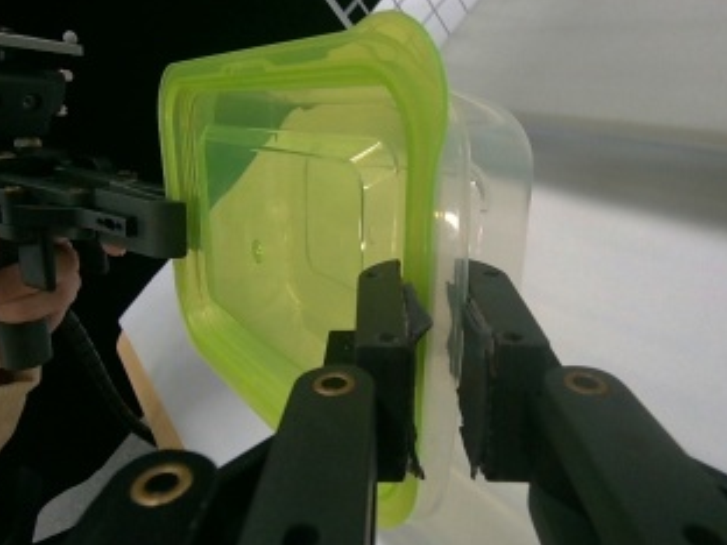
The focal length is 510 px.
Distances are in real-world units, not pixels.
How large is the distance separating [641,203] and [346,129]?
162 millimetres

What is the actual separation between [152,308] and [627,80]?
1.393 feet

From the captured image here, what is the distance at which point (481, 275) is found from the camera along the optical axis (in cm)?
9.6

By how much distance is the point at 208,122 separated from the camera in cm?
19.8

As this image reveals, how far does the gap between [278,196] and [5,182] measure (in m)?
0.138

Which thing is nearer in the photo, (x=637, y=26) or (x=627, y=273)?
(x=627, y=273)

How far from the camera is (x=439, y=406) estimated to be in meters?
0.098

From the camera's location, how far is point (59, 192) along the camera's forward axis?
8.89 inches

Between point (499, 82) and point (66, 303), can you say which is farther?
point (499, 82)

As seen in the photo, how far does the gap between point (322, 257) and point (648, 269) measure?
0.479ft

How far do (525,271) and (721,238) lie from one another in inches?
3.36

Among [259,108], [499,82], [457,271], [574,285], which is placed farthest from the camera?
[499,82]

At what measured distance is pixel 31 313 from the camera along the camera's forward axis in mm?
277

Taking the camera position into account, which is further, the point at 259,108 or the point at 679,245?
the point at 679,245

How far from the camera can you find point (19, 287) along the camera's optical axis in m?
0.268

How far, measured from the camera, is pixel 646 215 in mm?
231

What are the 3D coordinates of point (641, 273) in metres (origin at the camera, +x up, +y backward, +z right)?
(0.000, -0.218, 0.123)

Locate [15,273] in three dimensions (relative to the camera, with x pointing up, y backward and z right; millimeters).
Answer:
(-1, -267, -179)

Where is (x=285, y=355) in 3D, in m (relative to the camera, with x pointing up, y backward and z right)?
(-0.034, -0.211, -0.032)

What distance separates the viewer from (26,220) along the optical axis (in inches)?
8.67

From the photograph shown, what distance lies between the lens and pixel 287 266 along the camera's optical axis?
0.186 meters

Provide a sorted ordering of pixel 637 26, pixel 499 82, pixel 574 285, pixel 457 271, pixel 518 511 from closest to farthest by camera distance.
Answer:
pixel 457 271
pixel 518 511
pixel 574 285
pixel 637 26
pixel 499 82

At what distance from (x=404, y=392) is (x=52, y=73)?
0.267 meters
